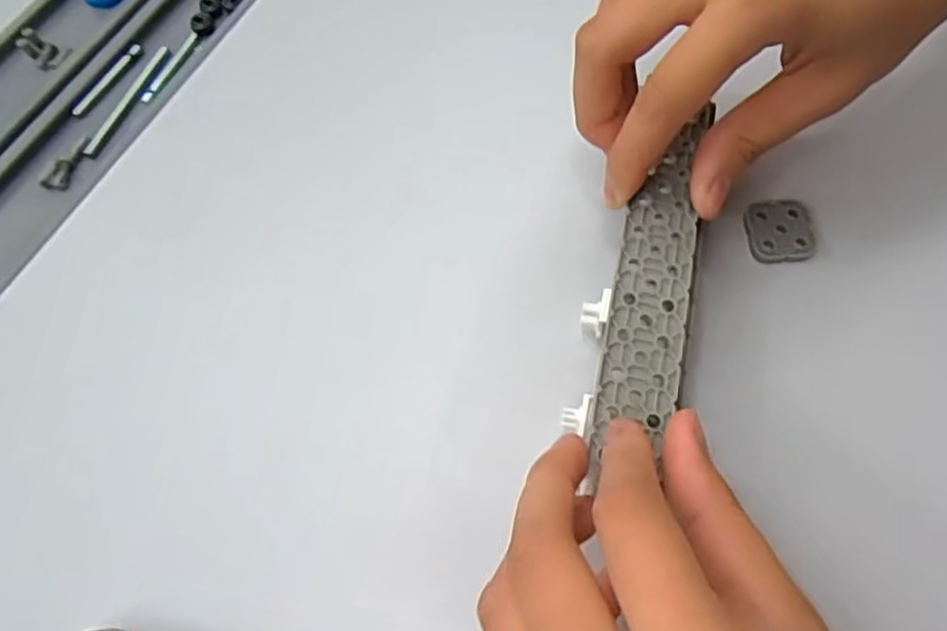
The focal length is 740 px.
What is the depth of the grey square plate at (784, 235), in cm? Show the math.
Edges: (744, 231), (815, 231)
Physical size ≈ 2.8 cm
Size in pixels = 815 - 744 = 71 px
Depth = focal length × physical size / size in pixels = 740 × 2.8 / 71 = 29.2 cm
